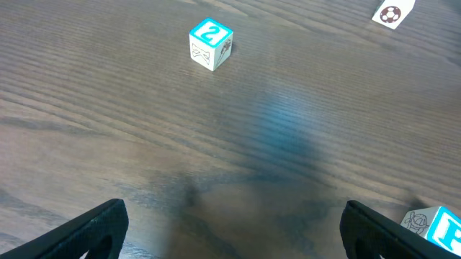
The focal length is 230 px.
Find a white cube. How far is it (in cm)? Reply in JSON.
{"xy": [210, 36], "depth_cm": 20.6}
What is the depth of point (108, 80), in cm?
21.2
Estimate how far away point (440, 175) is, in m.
0.201
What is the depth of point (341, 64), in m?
0.250
